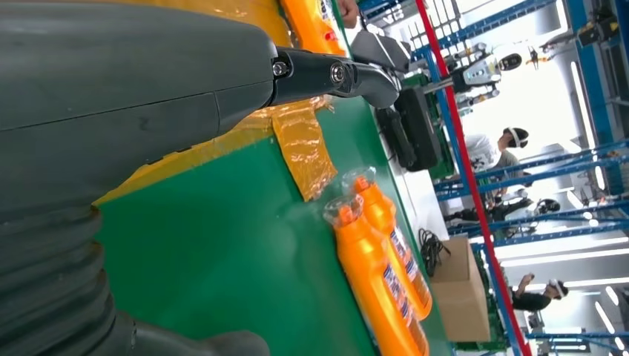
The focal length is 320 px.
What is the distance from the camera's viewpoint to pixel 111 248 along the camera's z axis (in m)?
0.208
